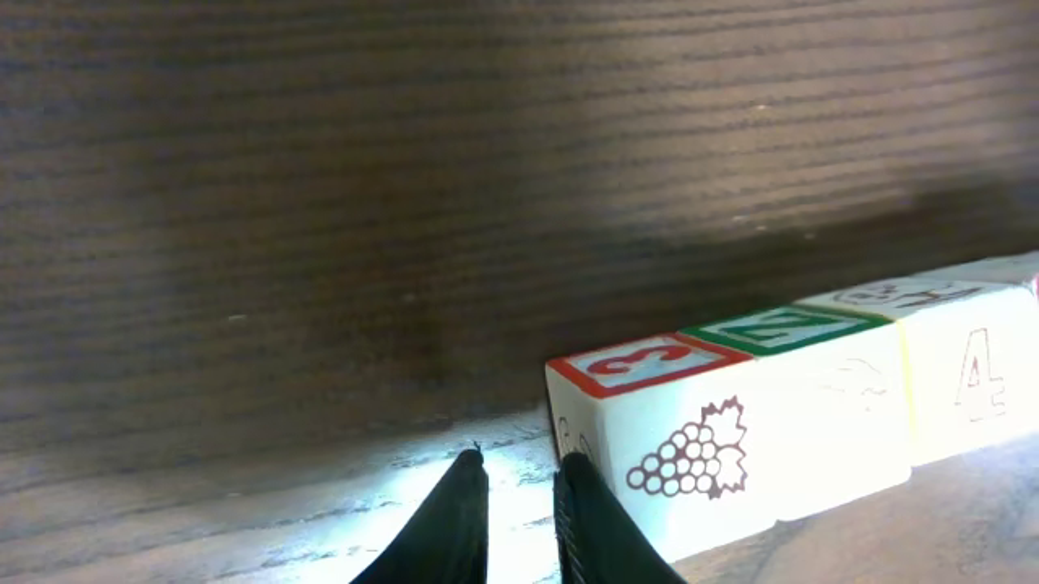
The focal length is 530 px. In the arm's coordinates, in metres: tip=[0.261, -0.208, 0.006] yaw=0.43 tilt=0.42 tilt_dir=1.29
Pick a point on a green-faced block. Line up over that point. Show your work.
Green-faced block: pixel (773, 331)
Spot straight below the gripper: (495, 439)
Gap right in the picture ≈ 0.051 m
Gap up in the picture ≈ 0.025 m
Picture right, in the arm's axes = (cos(yaw), sin(yaw)) = (cos(0.43), sin(0.43)) = (0.909, 0.417)
Picture up, in the arm's axes = (-sin(yaw), cos(yaw)) = (-0.417, 0.909)
Move = gap right · picture right + gap up · picture up = 0.051 · (0.909, 0.417) + 0.025 · (-0.417, 0.909) = (0.036, 0.044) m
Target = tip + move = (0.261, -0.208) + (0.036, 0.044) = (0.297, -0.164) m
Length of the move = √(0.036² + 0.044²) = 0.057 m
Already lined up (within 0.02 m)? 0.057 ≥ 0.02, so no
